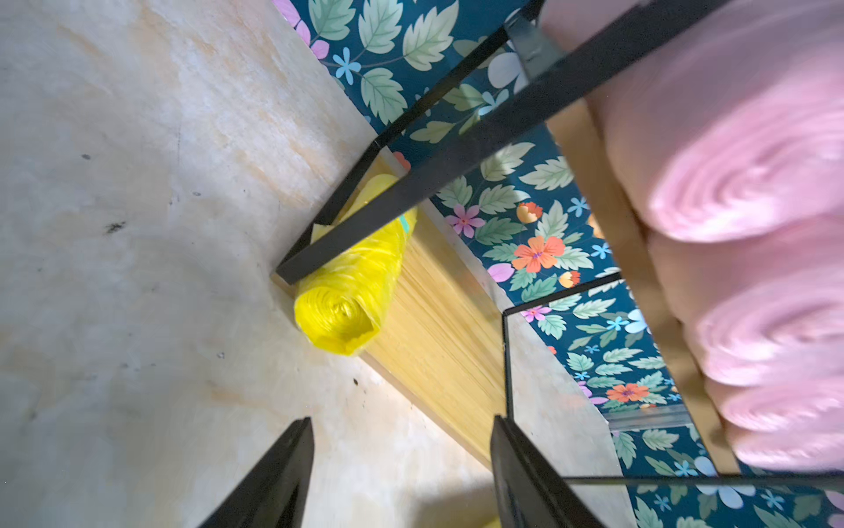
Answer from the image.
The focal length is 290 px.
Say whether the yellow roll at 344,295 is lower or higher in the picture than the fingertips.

Higher.

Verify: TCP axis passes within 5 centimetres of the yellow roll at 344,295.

Yes.

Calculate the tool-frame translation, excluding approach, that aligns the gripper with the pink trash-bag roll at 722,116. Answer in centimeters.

Right 6.7 centimetres, up 8.6 centimetres.

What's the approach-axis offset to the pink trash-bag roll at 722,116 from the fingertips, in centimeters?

0.7 centimetres.

